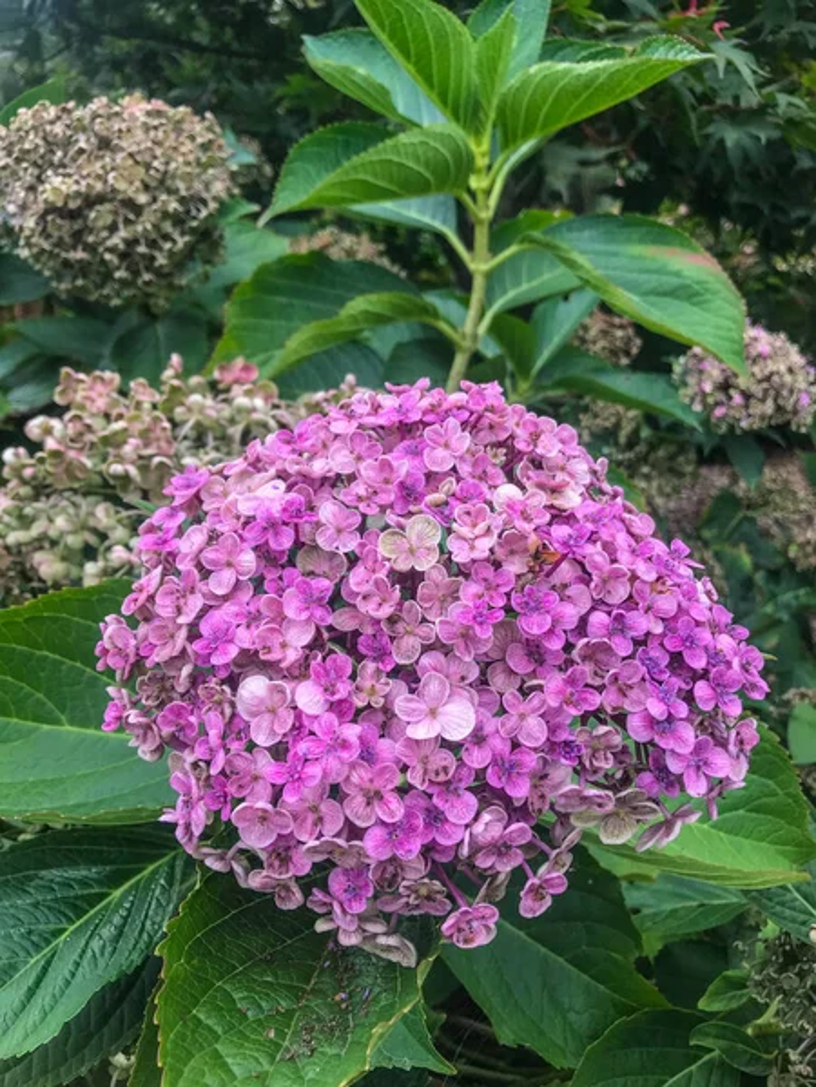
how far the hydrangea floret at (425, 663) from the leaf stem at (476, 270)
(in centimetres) Approx. 28.4cm
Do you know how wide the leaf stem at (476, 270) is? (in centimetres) Approx. 0.7cm
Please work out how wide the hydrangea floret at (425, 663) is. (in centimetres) Approx. 17.0cm
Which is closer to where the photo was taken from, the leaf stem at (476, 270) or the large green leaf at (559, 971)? The large green leaf
